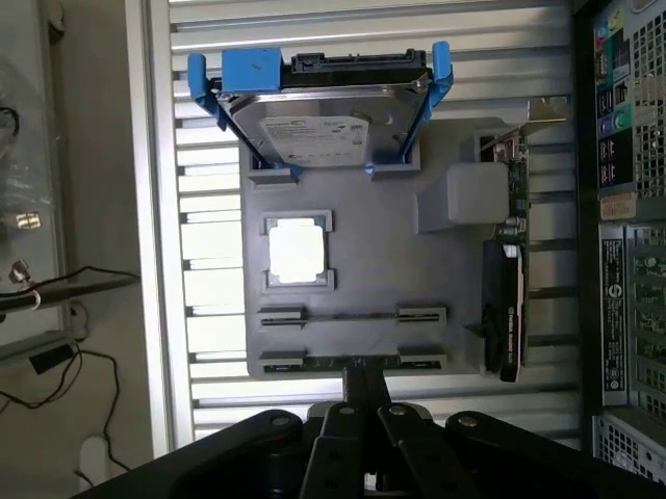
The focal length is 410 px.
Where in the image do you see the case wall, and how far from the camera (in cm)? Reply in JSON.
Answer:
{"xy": [624, 208], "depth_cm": 28.4}

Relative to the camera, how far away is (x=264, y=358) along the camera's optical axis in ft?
1.045

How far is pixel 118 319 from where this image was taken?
3.993 feet

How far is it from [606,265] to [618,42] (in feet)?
0.529

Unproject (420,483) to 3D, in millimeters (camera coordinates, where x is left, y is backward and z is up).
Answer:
(-16, -74, -42)

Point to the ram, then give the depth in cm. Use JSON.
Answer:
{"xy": [331, 360], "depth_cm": 33.1}

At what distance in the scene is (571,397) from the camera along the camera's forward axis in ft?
1.104

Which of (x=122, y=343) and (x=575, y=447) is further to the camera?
(x=122, y=343)

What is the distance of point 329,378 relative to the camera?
0.344 metres

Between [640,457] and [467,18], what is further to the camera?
[467,18]

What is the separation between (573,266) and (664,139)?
0.118m

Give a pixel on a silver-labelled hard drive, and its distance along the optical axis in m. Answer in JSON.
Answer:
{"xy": [324, 119], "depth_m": 0.215}

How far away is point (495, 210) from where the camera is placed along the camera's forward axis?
0.630ft

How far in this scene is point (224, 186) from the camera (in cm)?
34.5

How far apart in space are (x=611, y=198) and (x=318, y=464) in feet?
1.025

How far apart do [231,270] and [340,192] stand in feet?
0.368

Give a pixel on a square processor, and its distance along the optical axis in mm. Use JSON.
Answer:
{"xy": [297, 253], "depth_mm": 321}

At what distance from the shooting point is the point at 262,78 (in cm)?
17.9

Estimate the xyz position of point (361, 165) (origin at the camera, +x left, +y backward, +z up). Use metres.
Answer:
(-0.023, -0.322, 0.070)

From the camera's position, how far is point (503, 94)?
0.334 metres

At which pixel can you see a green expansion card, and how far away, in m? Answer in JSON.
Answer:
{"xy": [509, 301], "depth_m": 0.258}

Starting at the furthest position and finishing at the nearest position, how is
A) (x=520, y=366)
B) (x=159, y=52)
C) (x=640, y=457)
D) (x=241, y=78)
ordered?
(x=159, y=52), (x=640, y=457), (x=520, y=366), (x=241, y=78)
